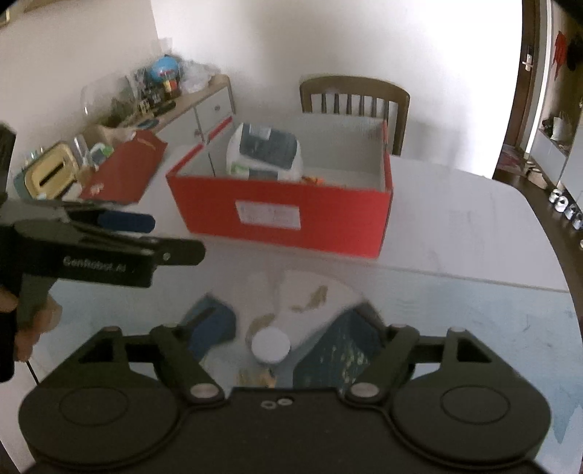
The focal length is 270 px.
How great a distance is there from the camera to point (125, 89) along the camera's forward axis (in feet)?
2.63

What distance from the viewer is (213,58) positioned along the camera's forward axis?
100.1cm

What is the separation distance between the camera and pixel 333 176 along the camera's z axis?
0.47 meters

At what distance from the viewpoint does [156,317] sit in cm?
30.8

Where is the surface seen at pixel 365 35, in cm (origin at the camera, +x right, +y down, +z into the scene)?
(31.1, -83.3, 78.1)

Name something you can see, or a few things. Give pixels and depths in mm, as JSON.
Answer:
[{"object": "flat red lid", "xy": [128, 168], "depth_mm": 518}, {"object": "bluish glossy mat", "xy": [473, 321], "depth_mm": 258}, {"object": "small white disc", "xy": [271, 344], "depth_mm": 260}, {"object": "low sideboard", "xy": [190, 108], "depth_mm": 866}]

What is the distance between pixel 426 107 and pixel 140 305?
120.0 cm

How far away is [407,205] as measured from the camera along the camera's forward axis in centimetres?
40.2

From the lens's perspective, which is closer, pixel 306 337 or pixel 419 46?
pixel 306 337

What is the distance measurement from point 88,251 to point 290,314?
228 millimetres

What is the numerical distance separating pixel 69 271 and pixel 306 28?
45.76 inches

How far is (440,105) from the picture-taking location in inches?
35.19

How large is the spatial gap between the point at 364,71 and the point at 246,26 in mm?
537

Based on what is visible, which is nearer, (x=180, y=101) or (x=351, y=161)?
(x=351, y=161)

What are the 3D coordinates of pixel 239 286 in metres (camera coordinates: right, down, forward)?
(-0.057, 0.046, 0.331)

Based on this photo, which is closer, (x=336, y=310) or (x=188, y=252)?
(x=188, y=252)

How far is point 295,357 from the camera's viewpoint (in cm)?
26.3

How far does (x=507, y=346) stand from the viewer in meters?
0.23
